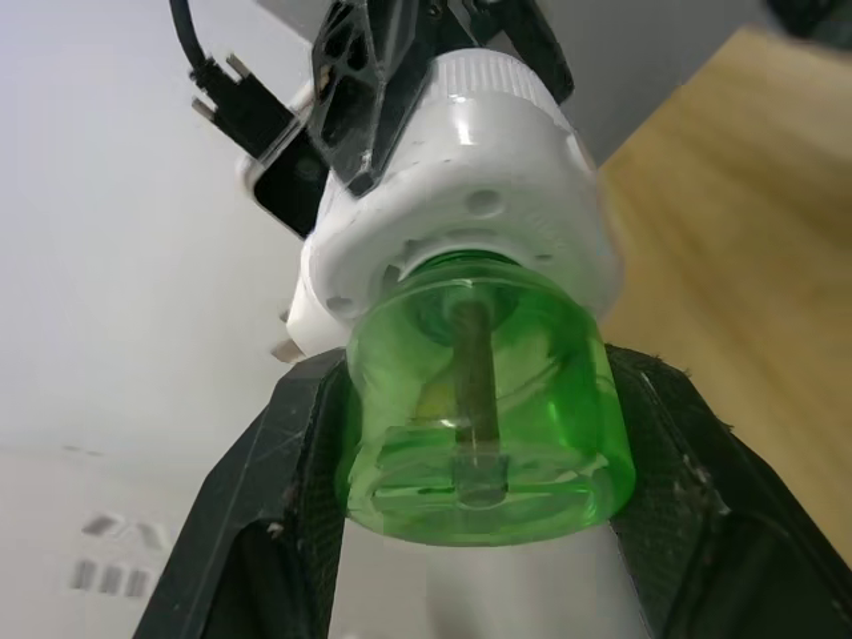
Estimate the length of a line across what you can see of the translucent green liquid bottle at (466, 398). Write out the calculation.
Physical span ≈ 3.7 cm
Opposite edges: (353, 398), (617, 398)
Apparent span = 617 - 353 = 264 px
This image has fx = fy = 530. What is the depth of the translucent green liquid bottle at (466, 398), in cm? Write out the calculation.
Distance from the camera = focal length · physical span / apparent span = 530 · 3.7 / 264 = 7.4 cm
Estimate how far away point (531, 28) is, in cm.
14.0
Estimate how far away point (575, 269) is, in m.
0.087
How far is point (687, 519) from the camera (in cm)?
6.3
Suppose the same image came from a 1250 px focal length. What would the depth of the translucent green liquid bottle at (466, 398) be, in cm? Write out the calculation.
Distance from the camera = focal length · physical span / apparent span = 1250 · 3.7 / 264 = 17.5 cm
